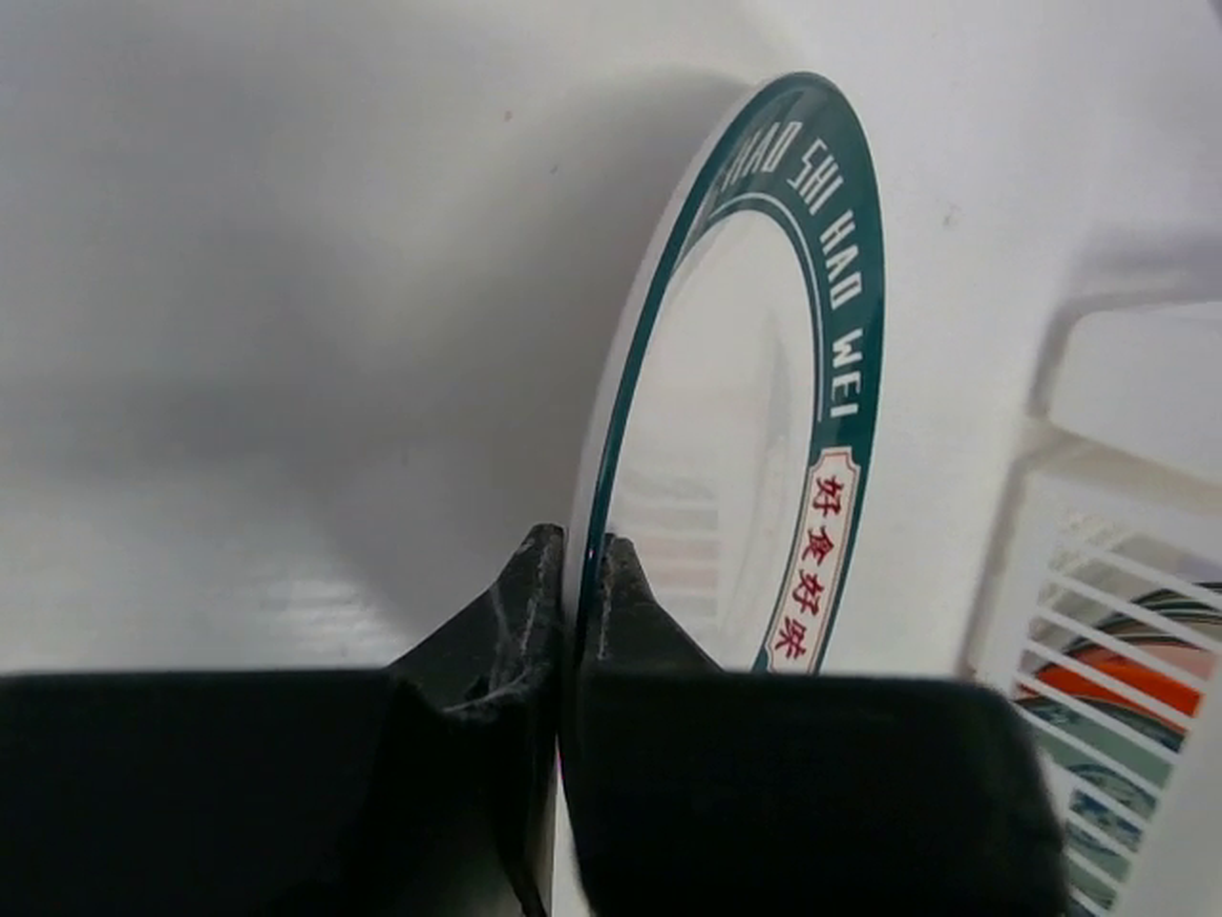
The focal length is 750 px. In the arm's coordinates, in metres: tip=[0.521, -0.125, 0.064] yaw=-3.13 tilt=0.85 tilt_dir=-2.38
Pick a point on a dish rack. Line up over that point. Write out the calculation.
Dish rack: pixel (1100, 640)
Spot straight below the gripper: (489, 486)
Error right in the picture: about 0.306 m
Error up in the picture: about -0.143 m
Picture right, in the arm's axes = (cos(yaw), sin(yaw)) = (cos(-3.13), sin(-3.13)) = (-1.000, -0.012)
Picture up, in the arm's axes = (-sin(yaw), cos(yaw)) = (0.012, -1.000)
Move = error right * picture right + error up * picture up = 0.306 * (-1.000, -0.012) + (-0.143) * (0.012, -1.000) = (-0.308, 0.139) m
Goal = tip + move = (0.521, -0.125) + (-0.308, 0.139) = (0.213, 0.014) m
Length of the move = sqrt((-0.308)^2 + 0.139^2) = 0.338 m
Lined up before moving (within 0.02 m)? 0.338 >= 0.02, so no
